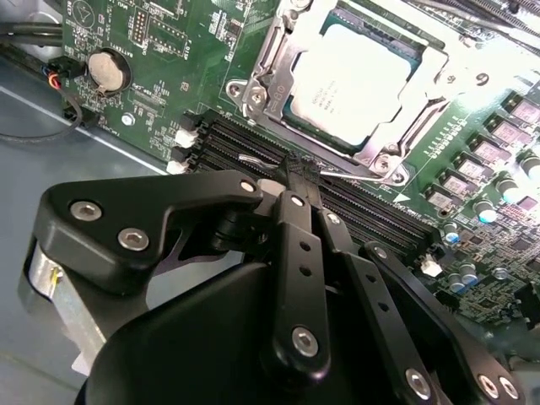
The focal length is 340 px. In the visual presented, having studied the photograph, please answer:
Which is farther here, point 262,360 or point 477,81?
point 477,81

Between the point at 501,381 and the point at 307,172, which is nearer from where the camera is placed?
the point at 501,381

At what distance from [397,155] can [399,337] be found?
106 mm

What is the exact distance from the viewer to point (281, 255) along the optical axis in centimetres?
8.4

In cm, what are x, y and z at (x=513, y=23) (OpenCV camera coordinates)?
(9.1, -6.6, 12.4)

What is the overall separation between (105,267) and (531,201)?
0.609 feet

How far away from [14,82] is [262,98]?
16.0 centimetres

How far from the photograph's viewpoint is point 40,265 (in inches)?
2.80

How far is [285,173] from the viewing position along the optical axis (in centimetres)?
14.4

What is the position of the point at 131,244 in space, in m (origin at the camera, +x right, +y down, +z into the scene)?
(-0.029, 0.009, 0.069)

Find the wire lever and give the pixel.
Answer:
(359,175)

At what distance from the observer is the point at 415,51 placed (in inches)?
5.27

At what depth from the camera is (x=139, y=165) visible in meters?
0.197

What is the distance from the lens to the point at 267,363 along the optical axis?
0.060 metres

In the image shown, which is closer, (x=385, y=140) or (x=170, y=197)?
(x=170, y=197)

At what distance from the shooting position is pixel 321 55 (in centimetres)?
14.1

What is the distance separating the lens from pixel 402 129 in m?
0.152
